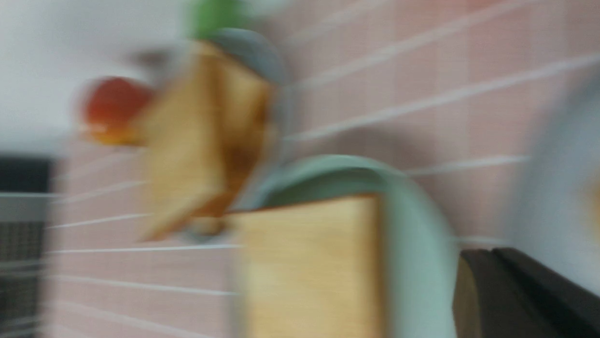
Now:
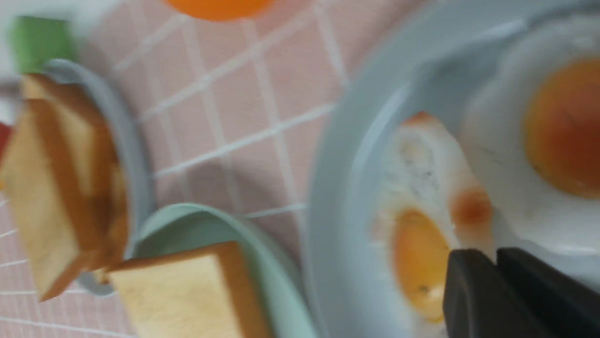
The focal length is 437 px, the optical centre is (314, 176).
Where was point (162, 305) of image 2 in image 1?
[287, 248]
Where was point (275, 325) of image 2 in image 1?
[396, 279]
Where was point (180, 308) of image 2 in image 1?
[307, 250]
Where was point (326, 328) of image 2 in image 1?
hidden
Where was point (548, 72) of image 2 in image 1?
out of view
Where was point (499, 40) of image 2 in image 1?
out of view
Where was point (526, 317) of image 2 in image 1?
on the gripper
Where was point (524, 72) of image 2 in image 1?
out of view
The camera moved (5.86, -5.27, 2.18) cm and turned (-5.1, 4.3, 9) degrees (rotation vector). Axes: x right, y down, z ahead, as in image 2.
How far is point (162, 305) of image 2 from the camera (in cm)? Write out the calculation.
Same point in image 1: (287, 248)
Lens distortion: small
Without the rotation = (287, 248) rotated by (5.1, -4.3, -9) degrees = (263, 215)
Disparity in x = 263 - 162 = 101 px
Pixels from centre = 263 - 314 = -51 px
Depth = (focal length · move right - pixels from centre · move ahead) / disparity = (437 · 5.86 - (-51) · 2.18) / 101 = (2560.82 - (-111.18)) / 101 = 2672 / 101 = 26.5 cm
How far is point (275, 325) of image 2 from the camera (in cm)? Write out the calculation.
Same point in image 1: (396, 279)
Lens distortion: small
Without the rotation = (396, 279) rotated by (5.1, -4.3, -9) degrees = (373, 227)
Disparity in x = 373 - 275 = 98 px
Pixels from centre = 373 - 314 = 59 px
Depth = (focal length · move right - pixels from centre · move ahead) / disparity = (437 · 5.86 - 59 · 2.18) / 98 = (2560.82 - 128.62) / 98 = 2432.2 / 98 = 24.8 cm
